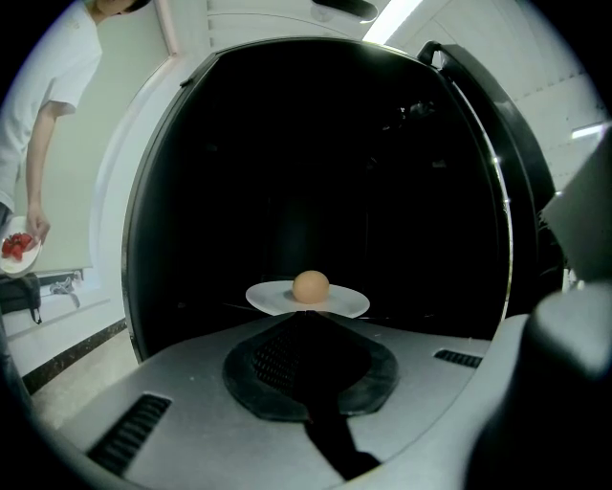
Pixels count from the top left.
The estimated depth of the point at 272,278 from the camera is 36.9 centimetres.
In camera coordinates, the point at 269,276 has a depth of 37.3 centimetres.
